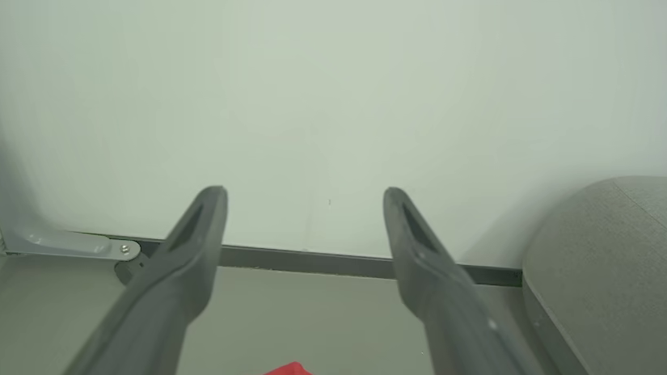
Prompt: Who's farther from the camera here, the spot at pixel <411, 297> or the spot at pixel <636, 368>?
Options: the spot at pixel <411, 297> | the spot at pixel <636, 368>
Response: the spot at pixel <636, 368>

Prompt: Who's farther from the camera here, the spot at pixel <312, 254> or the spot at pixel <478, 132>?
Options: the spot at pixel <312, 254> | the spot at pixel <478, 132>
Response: the spot at pixel <312, 254>

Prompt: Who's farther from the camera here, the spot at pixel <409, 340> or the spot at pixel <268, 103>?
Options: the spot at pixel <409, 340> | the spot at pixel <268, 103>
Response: the spot at pixel <409, 340>

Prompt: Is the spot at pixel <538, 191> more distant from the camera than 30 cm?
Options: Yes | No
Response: Yes

